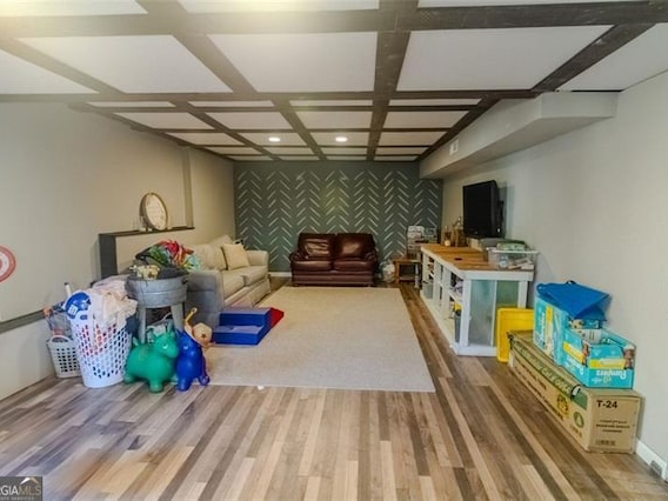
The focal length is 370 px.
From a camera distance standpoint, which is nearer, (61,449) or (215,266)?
(61,449)

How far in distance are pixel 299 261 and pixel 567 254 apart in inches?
175

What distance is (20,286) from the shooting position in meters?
2.92

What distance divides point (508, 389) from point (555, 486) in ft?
3.44

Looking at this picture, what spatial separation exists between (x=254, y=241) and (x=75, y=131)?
4.35m

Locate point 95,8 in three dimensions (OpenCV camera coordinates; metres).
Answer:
(-0.96, -0.98, 1.52)

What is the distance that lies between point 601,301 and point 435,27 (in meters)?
2.05

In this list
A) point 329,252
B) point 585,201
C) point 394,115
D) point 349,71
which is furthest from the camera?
point 329,252

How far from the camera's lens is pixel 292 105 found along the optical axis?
3054 mm

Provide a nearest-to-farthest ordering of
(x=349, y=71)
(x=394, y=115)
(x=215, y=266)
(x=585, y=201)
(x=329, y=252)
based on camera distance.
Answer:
(x=349, y=71)
(x=585, y=201)
(x=394, y=115)
(x=215, y=266)
(x=329, y=252)

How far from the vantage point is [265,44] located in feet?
5.97

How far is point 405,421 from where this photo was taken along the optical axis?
7.99 ft

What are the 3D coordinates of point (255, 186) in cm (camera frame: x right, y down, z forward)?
(-157, -129, 744)

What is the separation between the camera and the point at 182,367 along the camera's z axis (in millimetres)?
2890

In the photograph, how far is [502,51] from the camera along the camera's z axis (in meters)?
1.83

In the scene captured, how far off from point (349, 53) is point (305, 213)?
561 cm

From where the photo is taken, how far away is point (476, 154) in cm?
390

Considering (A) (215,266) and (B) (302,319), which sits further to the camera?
(A) (215,266)

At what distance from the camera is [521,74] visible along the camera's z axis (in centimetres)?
213

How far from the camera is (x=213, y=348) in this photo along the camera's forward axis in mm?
3731

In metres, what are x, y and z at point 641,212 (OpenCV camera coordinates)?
(1.80, -0.22, 2.09)

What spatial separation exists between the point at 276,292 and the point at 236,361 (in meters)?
2.76

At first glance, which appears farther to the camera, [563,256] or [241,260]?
[241,260]
